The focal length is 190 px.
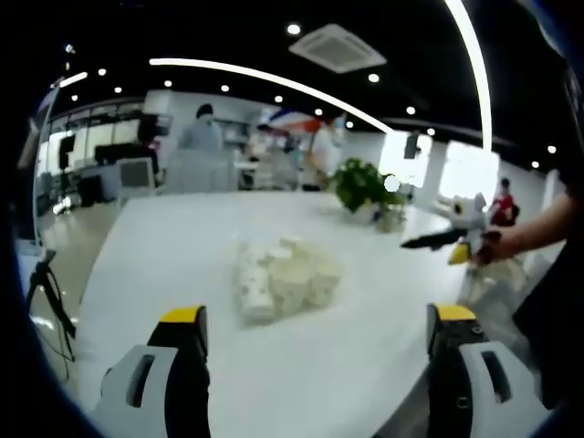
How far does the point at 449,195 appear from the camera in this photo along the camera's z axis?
441.4cm

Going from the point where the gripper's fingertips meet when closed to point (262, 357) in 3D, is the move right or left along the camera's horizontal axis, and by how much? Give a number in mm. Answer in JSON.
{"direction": "left", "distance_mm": 69}

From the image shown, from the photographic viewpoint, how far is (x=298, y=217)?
0.862 metres

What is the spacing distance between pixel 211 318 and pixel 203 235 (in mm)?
332

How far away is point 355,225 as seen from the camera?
893 millimetres

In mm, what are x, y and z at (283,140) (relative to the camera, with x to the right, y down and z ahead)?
(-811, -2380, 5177)

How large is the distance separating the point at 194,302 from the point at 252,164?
2.965 m

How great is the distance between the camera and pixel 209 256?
0.439 m

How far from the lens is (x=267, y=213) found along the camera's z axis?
85.1 cm

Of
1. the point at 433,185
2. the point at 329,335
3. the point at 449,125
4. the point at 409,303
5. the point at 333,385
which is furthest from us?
the point at 433,185

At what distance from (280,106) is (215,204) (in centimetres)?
538.1

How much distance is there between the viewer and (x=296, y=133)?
5521 mm

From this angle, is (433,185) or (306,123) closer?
(433,185)

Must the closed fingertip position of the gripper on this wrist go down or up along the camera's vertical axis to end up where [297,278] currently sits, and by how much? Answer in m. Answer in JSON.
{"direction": "down", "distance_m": 0.038}

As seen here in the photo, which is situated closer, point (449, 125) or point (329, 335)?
point (329, 335)

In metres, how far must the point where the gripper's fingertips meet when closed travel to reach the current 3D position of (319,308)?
0.255

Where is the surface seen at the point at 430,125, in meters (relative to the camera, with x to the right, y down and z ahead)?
(2.987, -2.483, 3.765)

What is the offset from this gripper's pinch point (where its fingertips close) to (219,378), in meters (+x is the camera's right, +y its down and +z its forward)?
(-0.118, 0.151, 0.048)

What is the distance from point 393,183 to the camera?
0.875 meters

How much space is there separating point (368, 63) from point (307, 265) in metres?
2.758

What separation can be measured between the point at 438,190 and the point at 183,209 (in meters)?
5.786

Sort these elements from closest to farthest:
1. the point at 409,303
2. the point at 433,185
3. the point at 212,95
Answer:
the point at 409,303 < the point at 212,95 < the point at 433,185

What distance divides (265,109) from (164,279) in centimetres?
568.8

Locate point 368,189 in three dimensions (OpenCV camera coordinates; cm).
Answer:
(25.1, -15.4, 82.9)

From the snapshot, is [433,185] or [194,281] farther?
[433,185]

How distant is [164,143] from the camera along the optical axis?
2159mm

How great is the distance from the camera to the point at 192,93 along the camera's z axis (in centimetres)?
335.5
